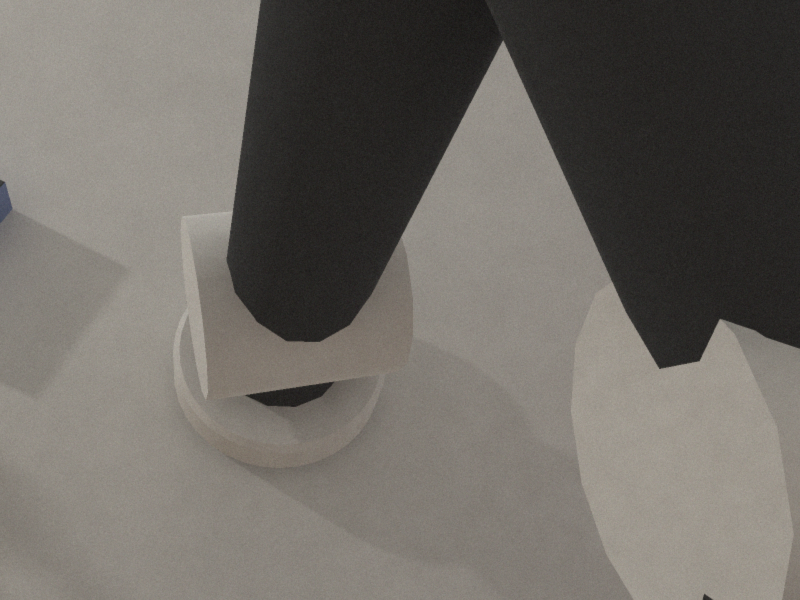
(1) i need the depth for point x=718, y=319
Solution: The camera is 0.229 m from point x=718, y=319.
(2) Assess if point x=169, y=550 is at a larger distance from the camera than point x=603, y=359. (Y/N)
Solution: Y
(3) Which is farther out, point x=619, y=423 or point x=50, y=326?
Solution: Point x=50, y=326, it's more distant.
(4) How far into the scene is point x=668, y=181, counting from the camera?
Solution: 0.214 m from the camera.
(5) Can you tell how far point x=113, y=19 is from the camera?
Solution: 0.781 m.
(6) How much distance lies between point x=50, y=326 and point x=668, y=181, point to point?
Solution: It's about 0.520 m.
